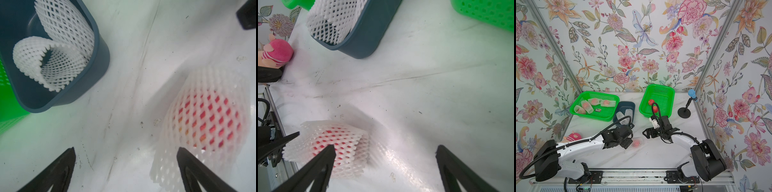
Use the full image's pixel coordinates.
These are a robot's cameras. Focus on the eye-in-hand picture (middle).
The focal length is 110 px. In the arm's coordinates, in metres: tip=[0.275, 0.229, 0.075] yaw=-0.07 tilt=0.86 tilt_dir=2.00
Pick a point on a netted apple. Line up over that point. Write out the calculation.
Netted apple: pixel (343, 138)
Going straight down, the gripper lands at: (408, 142)
Error right in the image ≈ -0.090 m
Error up in the image ≈ 0.004 m
Image right, in the arm's axes = (cos(yaw), sin(yaw)) = (cos(-0.07), sin(-0.07)) = (0.998, -0.070)
Image up, in the arm's axes = (-sin(yaw), cos(yaw)) = (0.070, 0.998)
Move = error right · image right + error up · image up = -0.090 · (0.998, -0.070) + 0.004 · (0.070, 0.998) = (-0.090, 0.010) m
New position = tip + move = (0.275, 0.229) + (-0.090, 0.010) = (0.185, 0.239) m
Length of the move = √((-0.090)² + 0.010²) = 0.091 m
Lined up before the move (within 0.02 m)? 0.091 ≥ 0.02, so no
